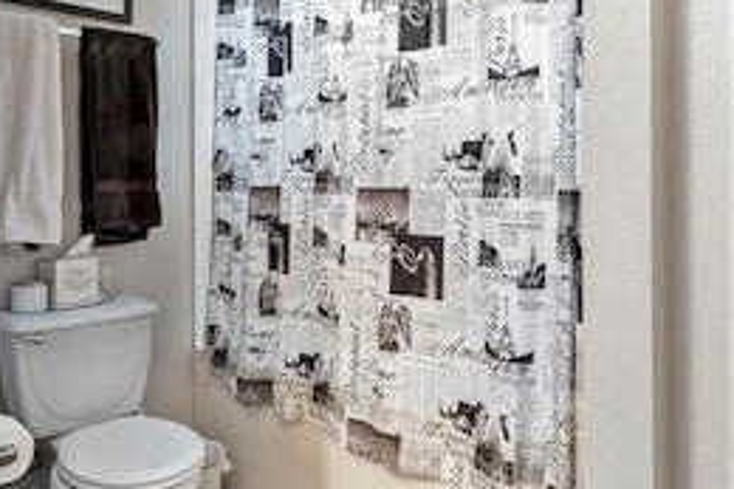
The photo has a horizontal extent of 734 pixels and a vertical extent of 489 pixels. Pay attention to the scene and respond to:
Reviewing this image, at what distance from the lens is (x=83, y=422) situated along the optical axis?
1.84 m

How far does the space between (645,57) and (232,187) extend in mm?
1335

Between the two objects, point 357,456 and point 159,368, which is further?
point 159,368

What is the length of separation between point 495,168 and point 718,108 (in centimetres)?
44

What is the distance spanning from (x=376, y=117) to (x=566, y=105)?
507 mm

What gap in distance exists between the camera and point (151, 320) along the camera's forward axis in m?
2.01

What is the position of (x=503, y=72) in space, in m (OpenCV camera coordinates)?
(0.28, -0.37, 1.47)

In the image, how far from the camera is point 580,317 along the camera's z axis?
4.60ft

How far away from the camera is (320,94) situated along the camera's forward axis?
6.09ft

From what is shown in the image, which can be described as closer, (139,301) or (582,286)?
(582,286)

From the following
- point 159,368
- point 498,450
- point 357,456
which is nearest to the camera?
point 498,450

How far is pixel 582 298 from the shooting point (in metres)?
1.38

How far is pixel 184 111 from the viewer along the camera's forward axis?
2244mm

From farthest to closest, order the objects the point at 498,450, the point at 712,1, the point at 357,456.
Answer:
1. the point at 357,456
2. the point at 498,450
3. the point at 712,1

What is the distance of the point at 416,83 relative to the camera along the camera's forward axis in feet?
5.35

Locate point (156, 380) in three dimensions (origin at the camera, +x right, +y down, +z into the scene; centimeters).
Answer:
(-73, 45, 222)

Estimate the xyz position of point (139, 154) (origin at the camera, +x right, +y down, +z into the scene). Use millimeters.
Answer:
(-726, -288, 2009)

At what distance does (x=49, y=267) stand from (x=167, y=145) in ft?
1.93

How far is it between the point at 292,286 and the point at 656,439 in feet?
3.49

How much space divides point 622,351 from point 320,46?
111 centimetres

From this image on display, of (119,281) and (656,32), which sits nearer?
(656,32)

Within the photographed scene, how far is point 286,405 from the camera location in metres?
2.02

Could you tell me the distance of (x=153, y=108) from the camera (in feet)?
6.66
